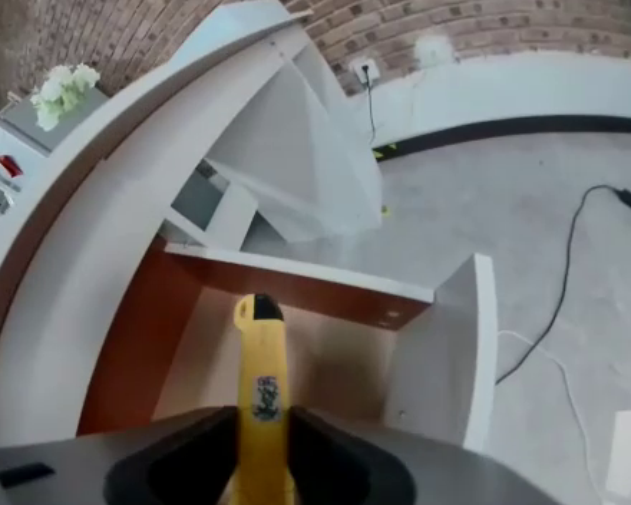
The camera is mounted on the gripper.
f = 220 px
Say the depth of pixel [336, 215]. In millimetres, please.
roughly 908 millimetres
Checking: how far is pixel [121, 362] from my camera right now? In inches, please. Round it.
roughly 6 inches
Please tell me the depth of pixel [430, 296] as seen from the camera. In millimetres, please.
roughly 175 millimetres
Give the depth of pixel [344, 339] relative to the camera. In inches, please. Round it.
roughly 10 inches
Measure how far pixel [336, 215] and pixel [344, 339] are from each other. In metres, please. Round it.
roughly 0.71 metres
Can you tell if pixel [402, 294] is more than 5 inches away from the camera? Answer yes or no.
yes
